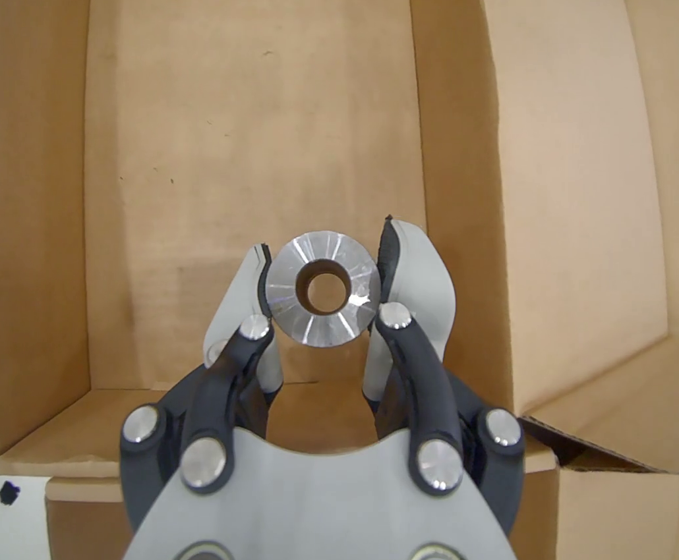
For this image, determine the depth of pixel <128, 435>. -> About 7.0 cm.
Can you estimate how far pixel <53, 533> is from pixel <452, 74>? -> Roughly 27.6 cm in a straight line.
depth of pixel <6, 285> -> Estimated at 12.6 cm.
